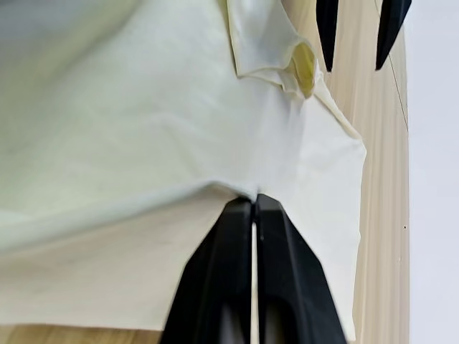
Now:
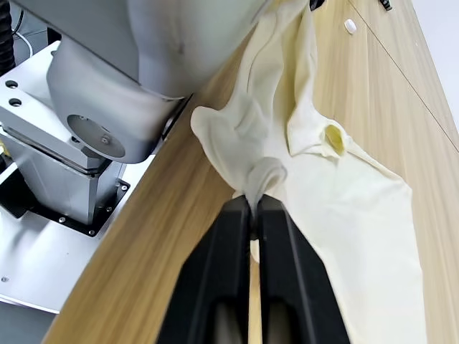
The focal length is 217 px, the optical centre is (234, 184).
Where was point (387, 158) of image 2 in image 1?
[333, 96]
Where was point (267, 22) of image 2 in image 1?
out of view
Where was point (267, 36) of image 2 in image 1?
out of view
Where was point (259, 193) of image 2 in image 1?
moved
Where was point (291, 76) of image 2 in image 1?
out of view
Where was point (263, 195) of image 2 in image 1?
on the gripper
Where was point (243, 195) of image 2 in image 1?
on the gripper
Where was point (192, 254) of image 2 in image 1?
on the gripper
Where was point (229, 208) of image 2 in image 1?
on the gripper
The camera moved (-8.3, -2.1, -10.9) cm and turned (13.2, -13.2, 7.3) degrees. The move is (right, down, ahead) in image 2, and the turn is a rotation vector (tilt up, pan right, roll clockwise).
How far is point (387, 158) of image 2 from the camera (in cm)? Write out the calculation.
In image 1: (333, 96)
Lens distortion: small
Corrected for the turn = (333, 96) rotated by (-13.2, 13.2, -7.3) degrees = (381, 127)
Disparity in y = 127 - 158 = -31 px
Pixels from centre = 127 - 184 = -57 px
Depth = (focal length * move down - pixels from centre * move ahead) / disparity = (217 * (-2.1) - (-57) * (-10.9)) / (-31) = (-455.7 - 621.3) / (-31) = -1077 / (-31) = 34.7 cm
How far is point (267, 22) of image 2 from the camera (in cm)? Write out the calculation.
In image 1: out of view, so can't triangulate
Estimated depth: about 21.0 cm
